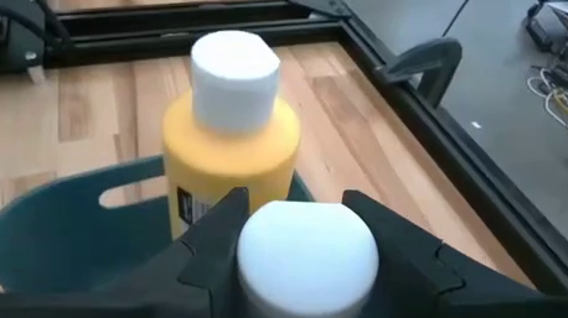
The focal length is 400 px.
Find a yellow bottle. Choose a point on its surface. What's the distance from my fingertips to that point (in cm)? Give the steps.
Where the fingertips would meet: pixel (303, 232), depth ≈ 10.9 cm
Yellow bottle: pixel (231, 125), depth ≈ 12.5 cm
Ahead = object depth − fingertip depth = 12.5 − 10.9 = 1.6 cm
Right of the fingertips ≈ -2.1 cm
Down from the fingertips ≈ -3.0 cm
Straight-line distance = √(ahead² + right² + down²) = √(1.6² + (-2.1)² + (-3.0)²) = 4.0 cm
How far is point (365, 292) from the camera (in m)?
0.073
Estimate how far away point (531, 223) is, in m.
0.281
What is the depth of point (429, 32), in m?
2.296
